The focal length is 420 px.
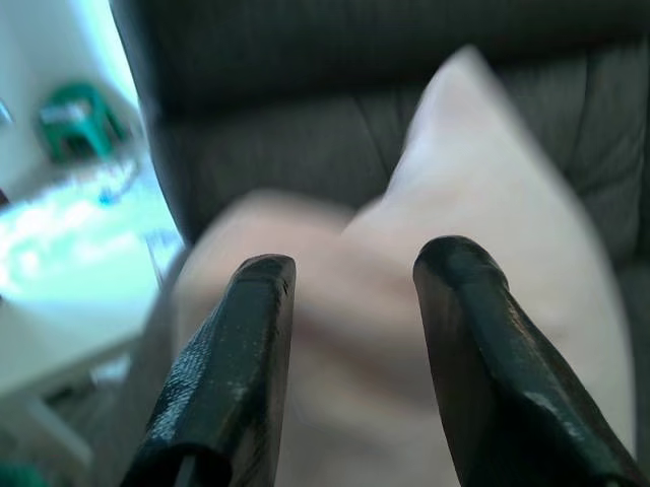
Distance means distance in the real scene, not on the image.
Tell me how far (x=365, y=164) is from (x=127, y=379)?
344 mm

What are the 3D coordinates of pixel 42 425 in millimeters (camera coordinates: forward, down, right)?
(802, 362, -565)

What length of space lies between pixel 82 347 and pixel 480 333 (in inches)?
34.79

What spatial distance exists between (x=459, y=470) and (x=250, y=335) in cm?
4.5

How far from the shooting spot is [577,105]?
0.519 metres

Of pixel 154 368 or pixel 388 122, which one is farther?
pixel 388 122

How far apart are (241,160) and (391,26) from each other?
8.81 inches

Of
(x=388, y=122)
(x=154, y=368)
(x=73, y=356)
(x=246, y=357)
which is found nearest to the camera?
(x=246, y=357)

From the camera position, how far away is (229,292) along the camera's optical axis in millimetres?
74

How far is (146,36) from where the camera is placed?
1.462 feet

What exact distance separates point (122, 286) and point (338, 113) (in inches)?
24.51

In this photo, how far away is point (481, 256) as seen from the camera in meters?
0.084

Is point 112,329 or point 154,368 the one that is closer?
point 154,368

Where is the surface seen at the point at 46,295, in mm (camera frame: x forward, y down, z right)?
(863, 114, -600)

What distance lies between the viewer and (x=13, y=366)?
774 millimetres

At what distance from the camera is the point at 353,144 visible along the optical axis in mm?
484

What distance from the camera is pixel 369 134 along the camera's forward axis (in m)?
0.486

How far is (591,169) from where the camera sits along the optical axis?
542 millimetres

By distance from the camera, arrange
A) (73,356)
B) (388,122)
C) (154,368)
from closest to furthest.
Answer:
(154,368) → (388,122) → (73,356)

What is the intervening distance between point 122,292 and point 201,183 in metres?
0.479

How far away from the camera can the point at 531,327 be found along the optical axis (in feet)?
0.212

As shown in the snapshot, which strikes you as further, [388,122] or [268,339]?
[388,122]

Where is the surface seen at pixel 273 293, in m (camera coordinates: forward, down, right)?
(0.072, 0.009, -0.010)
